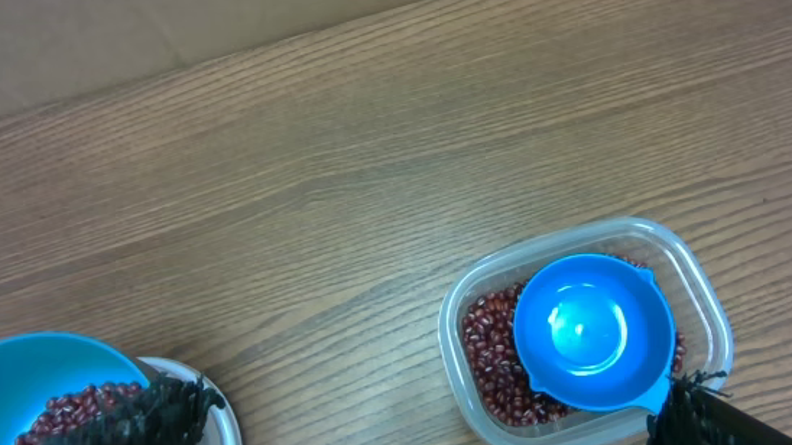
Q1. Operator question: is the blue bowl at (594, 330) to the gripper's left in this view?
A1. no

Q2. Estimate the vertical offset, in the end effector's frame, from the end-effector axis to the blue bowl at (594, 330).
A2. down 10.4cm

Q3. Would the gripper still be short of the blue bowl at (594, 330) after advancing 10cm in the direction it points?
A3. yes

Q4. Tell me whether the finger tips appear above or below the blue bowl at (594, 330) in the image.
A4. below

